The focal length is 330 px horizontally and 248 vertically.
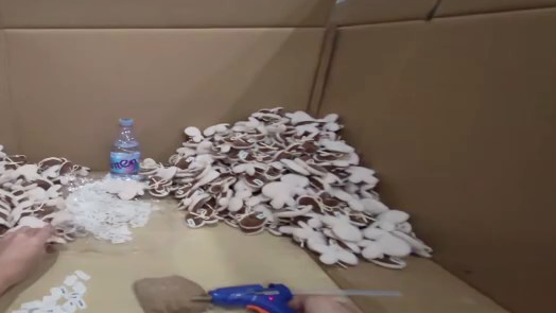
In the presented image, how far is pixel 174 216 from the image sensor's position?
2.016 feet

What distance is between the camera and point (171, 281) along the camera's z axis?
1.423 ft

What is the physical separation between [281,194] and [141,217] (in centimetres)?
25.3

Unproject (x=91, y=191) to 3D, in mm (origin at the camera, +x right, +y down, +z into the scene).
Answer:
(-361, 97, 617)

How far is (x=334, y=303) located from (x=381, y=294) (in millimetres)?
172

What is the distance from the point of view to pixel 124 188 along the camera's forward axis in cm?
65.7

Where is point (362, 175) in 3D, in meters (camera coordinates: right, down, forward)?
(0.137, 0.049, 0.750)

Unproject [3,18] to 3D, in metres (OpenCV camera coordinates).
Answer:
(-0.520, -0.387, 0.536)

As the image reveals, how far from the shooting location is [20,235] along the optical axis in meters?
0.34

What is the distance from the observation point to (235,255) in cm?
54.6

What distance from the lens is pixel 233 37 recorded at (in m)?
0.78

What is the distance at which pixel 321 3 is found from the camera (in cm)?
82.9

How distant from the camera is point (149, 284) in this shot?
16.50 inches

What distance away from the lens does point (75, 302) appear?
1.158ft
